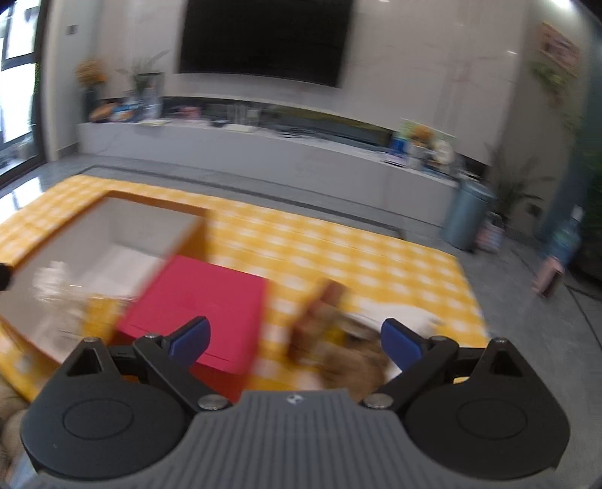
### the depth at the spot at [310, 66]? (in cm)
146.0 cm

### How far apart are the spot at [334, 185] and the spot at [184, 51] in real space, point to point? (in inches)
57.2 in

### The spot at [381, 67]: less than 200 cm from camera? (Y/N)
Y

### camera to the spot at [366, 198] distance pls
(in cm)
171.8 cm

